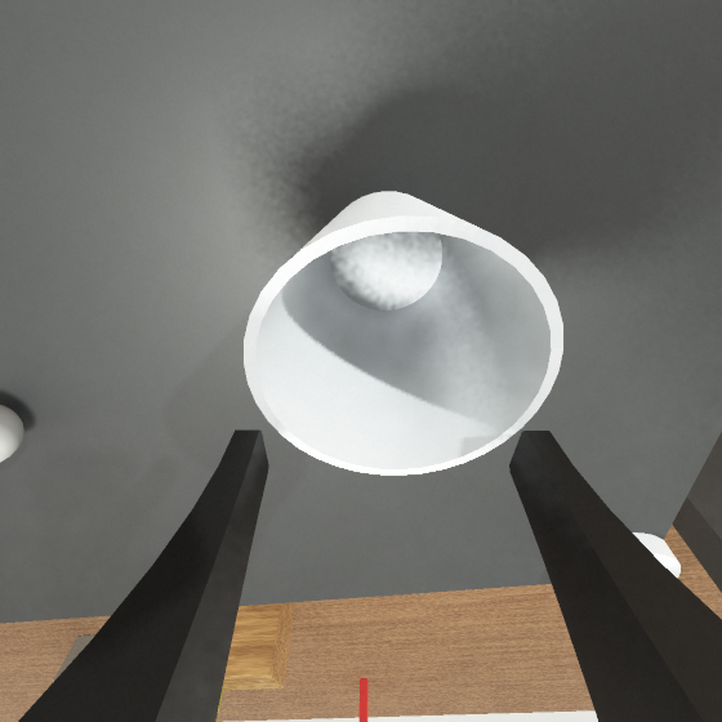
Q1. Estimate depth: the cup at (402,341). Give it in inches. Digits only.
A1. 6.5

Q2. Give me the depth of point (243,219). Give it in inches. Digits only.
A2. 6.4

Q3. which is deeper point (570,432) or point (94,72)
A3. point (570,432)

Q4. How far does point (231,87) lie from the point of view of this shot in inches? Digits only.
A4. 5.3

